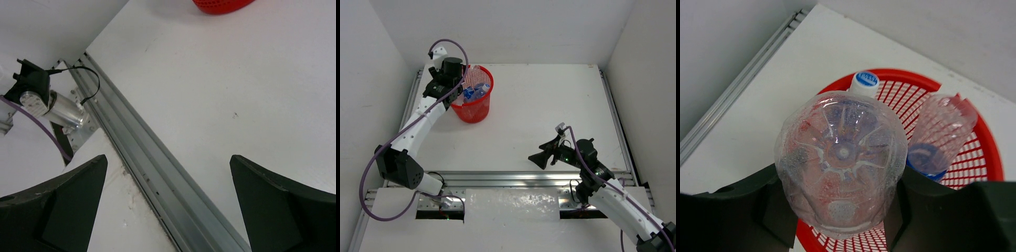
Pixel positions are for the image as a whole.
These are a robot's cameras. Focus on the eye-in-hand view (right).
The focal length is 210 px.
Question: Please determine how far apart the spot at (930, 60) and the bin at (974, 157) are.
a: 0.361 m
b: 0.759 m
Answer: a

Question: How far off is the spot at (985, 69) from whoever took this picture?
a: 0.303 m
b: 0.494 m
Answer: b

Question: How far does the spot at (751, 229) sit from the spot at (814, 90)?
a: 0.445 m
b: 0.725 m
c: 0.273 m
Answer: a

